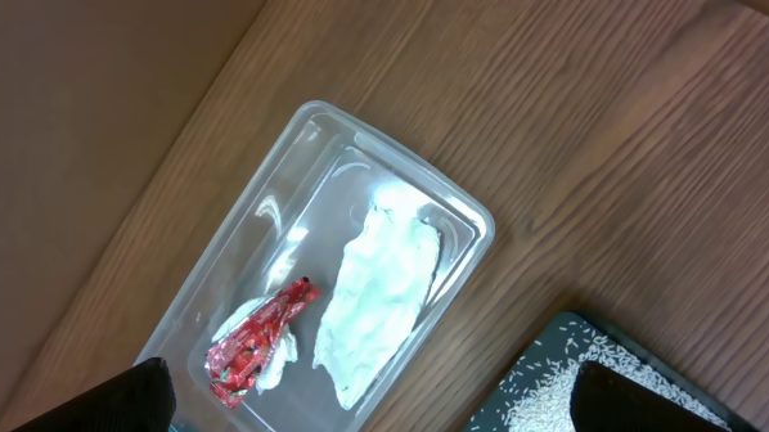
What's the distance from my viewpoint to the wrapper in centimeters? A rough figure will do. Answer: 40 cm
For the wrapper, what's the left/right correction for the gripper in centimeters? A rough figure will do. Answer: 11 cm left
